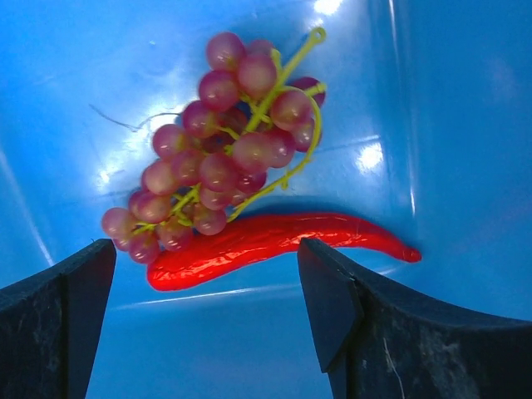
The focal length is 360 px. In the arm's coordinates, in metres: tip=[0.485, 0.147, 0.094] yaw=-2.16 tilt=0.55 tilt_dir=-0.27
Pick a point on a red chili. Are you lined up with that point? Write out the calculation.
Red chili: at (256, 237)
Spot straight below the gripper: (224, 210)
Offset right in the image ~ 0.016 m
Offset up in the image ~ -0.018 m
Image right, in the arm's axes = (cos(yaw), sin(yaw)) = (cos(-2.16), sin(-2.16)) = (-0.556, -0.831)
Image up, in the arm's axes = (-sin(yaw), cos(yaw)) = (0.831, -0.556)
Move = offset right * image right + offset up * image up = 0.016 * (-0.556, -0.831) + (-0.018) * (0.831, -0.556) = (-0.024, -0.003) m
Target = tip + move = (0.485, 0.147) + (-0.024, -0.003) = (0.461, 0.144) m
Length of the move = sqrt((-0.024)**2 + (-0.003)**2) = 0.024 m
Lined up (within 0.02 m)? 0.024 >= 0.02, so no
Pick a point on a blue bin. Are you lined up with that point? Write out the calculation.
Blue bin: at (2, 164)
Spot straight below the gripper: (224, 210)
Offset right in the image ~ -0.147 m
Offset up in the image ~ 0.013 m
Image right, in the arm's axes = (cos(yaw), sin(yaw)) = (cos(-2.16), sin(-2.16)) = (-0.556, -0.831)
Image up, in the arm's axes = (-sin(yaw), cos(yaw)) = (0.831, -0.556)
Move = offset right * image right + offset up * image up = -0.147 * (-0.556, -0.831) + 0.013 * (0.831, -0.556) = (0.093, 0.115) m
Target = tip + move = (0.485, 0.147) + (0.093, 0.115) = (0.578, 0.262) m
Length of the move = sqrt(0.093**2 + 0.115**2) = 0.148 m
Lined up (within 0.02 m)? 0.148 >= 0.02, so no
